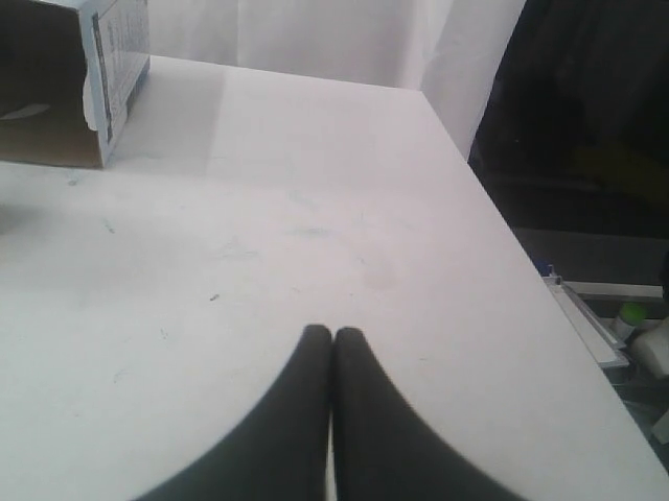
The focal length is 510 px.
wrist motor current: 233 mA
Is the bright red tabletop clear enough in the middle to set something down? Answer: The tabletop is white, not red, and its middle is clear.
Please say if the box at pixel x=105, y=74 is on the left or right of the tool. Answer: left
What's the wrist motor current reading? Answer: The wrist motor current reads 233 mA.
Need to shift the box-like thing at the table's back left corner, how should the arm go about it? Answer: Push gently from its side
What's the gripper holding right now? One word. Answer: Nothing
